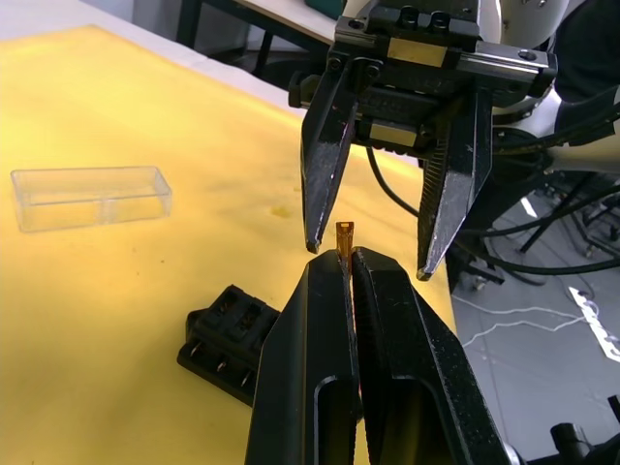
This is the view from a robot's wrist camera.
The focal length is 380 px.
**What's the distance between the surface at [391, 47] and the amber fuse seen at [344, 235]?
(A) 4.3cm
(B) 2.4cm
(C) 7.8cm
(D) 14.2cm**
C

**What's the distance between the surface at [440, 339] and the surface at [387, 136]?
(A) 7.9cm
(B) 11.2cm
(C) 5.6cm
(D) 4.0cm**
B

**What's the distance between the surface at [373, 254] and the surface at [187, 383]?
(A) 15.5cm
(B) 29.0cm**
A

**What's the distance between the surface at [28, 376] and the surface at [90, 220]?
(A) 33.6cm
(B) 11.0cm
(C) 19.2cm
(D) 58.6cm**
B

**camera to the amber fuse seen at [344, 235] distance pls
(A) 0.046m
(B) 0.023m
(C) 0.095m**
C

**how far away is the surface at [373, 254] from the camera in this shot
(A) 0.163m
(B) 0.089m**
B

